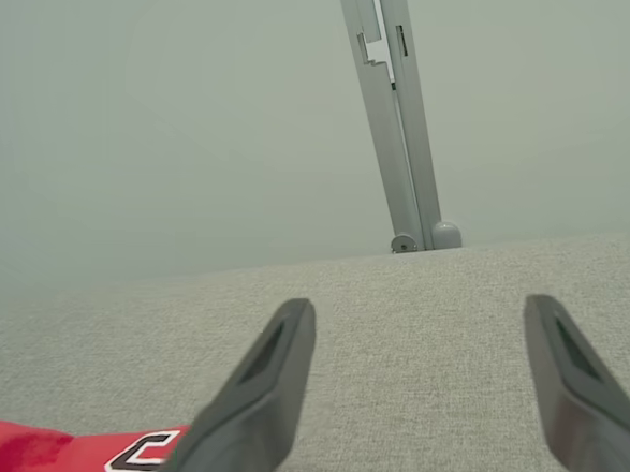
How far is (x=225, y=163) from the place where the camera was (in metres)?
0.767

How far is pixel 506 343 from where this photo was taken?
0.276 metres

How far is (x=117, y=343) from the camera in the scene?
396 mm

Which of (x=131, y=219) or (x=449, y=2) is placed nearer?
(x=449, y=2)

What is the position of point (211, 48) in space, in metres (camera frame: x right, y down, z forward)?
(-0.125, -0.232, 0.700)

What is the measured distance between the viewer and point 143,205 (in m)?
0.835

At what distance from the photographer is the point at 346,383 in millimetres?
284

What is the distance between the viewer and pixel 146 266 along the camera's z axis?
2.908 ft

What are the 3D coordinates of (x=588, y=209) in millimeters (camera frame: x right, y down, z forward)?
(356, -36, 654)

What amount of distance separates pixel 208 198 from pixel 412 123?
31.4 centimetres

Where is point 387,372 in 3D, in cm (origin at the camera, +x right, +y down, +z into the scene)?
(3.9, 7.4, 28.3)

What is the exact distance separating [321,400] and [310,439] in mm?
26

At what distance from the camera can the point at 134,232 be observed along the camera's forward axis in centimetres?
86.3

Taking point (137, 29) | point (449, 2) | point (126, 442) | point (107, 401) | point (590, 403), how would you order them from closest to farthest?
1. point (590, 403)
2. point (126, 442)
3. point (107, 401)
4. point (449, 2)
5. point (137, 29)

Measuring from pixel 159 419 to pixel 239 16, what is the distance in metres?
0.519

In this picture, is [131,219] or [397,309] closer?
[397,309]

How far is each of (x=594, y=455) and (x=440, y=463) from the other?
0.543ft

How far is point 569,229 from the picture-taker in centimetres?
67.5

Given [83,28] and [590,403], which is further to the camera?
[83,28]

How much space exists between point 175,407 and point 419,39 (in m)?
0.502

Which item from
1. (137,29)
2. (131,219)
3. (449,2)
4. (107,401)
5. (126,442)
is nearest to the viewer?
(126,442)

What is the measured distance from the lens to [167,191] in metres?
0.813

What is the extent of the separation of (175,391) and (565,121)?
0.536 meters
